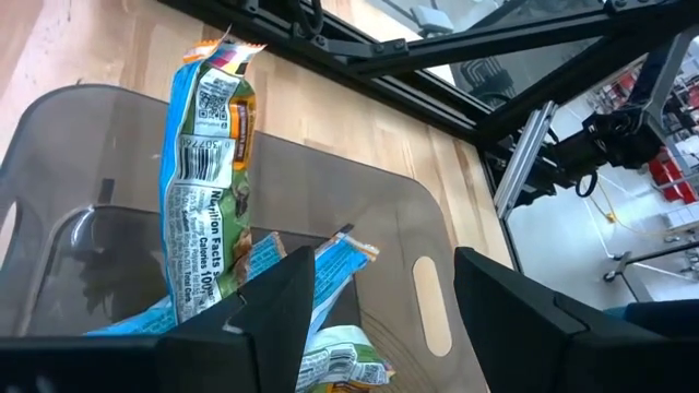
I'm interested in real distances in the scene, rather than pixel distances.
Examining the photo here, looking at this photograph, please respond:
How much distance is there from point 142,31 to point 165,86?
1.80 inches

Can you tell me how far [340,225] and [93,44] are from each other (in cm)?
19.9

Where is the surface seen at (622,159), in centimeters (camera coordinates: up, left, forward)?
(6.3, -42.7, 55.5)

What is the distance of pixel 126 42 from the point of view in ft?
0.750

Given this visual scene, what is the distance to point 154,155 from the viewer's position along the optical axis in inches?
8.21

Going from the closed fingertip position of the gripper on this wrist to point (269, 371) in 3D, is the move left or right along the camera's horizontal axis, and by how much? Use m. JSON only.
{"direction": "left", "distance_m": 0.026}

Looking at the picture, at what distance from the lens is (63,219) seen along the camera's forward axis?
16.9 centimetres

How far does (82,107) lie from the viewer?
195mm

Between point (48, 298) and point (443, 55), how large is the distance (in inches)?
13.51

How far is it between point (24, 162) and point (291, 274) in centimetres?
17.1

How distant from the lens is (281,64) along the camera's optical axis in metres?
0.312

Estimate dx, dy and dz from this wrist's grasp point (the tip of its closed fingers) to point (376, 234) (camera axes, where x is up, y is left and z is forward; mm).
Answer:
(-10, -10, 186)

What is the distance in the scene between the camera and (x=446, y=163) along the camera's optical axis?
419 millimetres

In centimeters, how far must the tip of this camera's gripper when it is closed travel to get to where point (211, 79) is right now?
8.5

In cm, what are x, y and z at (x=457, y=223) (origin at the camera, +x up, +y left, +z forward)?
(-2.5, -11.2, 38.0)

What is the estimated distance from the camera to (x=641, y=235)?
349.4cm

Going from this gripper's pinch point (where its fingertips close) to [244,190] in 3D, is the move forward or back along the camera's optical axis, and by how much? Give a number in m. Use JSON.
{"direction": "forward", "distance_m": 0.028}

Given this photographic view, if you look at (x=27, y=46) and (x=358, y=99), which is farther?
(x=358, y=99)

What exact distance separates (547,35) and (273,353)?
0.378 meters

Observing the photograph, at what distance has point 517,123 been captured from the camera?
17.70 inches

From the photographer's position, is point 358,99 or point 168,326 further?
point 358,99

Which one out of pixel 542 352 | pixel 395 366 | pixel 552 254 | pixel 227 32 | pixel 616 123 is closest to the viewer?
pixel 542 352

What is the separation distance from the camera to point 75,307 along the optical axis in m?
0.158

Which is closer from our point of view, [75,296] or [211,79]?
[211,79]

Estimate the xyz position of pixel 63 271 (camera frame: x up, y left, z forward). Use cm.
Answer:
(-3.3, 13.3, 16.1)

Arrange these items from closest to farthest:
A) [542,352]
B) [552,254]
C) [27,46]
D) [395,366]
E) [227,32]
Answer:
[542,352] < [27,46] < [395,366] < [227,32] < [552,254]
